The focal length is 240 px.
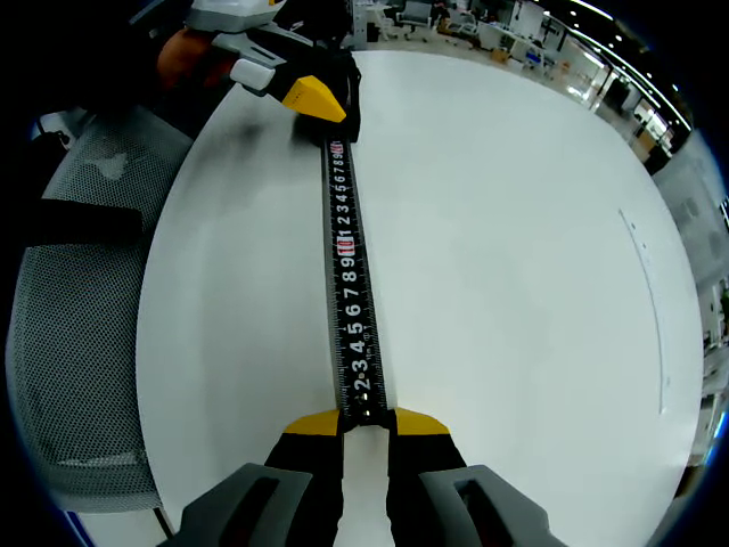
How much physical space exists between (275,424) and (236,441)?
3.5cm

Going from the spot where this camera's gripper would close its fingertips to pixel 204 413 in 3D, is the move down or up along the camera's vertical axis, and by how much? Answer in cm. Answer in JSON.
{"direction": "down", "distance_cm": 2.2}

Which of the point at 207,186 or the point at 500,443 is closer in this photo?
the point at 500,443

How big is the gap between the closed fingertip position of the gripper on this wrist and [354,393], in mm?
23

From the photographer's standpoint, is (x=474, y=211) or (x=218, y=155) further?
(x=218, y=155)

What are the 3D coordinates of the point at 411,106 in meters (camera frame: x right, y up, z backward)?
(0.051, 0.212, -0.214)

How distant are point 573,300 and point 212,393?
11.15 inches

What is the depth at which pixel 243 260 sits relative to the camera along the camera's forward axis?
15.7 centimetres

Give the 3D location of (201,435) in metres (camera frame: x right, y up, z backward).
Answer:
(-0.117, -0.102, -0.118)

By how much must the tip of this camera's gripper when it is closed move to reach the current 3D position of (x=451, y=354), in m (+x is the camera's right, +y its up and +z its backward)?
(0.047, 0.023, -0.012)

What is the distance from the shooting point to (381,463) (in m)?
0.117

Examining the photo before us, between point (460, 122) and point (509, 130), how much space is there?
72 mm

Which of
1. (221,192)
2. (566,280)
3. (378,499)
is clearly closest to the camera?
(378,499)

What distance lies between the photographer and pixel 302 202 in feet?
0.560

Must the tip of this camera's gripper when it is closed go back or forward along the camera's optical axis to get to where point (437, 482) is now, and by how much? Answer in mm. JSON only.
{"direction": "back", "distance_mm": 75}

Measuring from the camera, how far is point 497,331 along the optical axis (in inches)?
5.55

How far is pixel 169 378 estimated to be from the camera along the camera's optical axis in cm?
12.9

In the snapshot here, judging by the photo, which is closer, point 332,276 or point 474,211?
point 332,276

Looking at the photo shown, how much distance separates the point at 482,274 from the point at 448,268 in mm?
26

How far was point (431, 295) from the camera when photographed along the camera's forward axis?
14.8cm

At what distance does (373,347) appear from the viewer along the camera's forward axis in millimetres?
119

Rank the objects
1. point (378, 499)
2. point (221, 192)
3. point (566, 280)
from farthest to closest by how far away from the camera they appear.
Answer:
point (221, 192)
point (566, 280)
point (378, 499)

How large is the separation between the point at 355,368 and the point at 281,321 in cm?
5.9

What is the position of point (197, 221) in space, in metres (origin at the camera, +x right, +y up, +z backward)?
(-0.150, 0.062, -0.170)

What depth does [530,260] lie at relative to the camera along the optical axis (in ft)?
0.512

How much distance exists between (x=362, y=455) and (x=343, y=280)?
4.05 inches

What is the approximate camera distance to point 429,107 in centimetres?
21.4
